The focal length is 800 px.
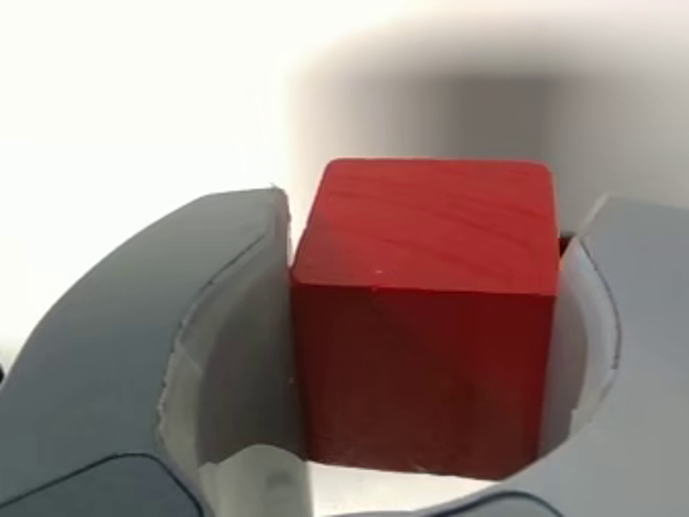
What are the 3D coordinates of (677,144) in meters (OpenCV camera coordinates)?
(0.093, -0.032, 0.231)

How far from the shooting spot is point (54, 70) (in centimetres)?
23.7

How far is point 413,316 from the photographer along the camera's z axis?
0.355 feet

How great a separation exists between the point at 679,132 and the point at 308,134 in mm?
105

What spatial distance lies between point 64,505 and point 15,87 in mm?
202

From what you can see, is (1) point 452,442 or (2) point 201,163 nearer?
(1) point 452,442

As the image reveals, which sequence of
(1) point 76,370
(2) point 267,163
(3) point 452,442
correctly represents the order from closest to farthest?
(1) point 76,370 < (3) point 452,442 < (2) point 267,163

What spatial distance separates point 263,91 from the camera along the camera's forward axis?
0.23 metres

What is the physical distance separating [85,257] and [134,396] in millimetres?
211

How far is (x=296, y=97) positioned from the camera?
0.23 m

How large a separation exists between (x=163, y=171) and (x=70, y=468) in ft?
0.62

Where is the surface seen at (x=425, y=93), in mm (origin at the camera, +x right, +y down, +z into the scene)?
(23, -47, 229)

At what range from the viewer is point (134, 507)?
0.07m

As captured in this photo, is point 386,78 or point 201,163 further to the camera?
point 201,163

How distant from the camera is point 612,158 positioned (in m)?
0.23

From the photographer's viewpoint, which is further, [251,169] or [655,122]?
[251,169]

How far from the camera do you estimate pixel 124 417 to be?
7.8cm

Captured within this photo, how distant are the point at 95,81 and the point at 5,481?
0.18m

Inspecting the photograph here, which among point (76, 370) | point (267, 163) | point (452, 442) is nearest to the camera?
point (76, 370)

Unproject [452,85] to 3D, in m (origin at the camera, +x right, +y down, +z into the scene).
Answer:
(0.030, -0.048, 0.227)

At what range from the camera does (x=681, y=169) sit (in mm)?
235

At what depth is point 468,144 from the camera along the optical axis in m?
0.24

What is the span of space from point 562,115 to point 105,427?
7.19 inches
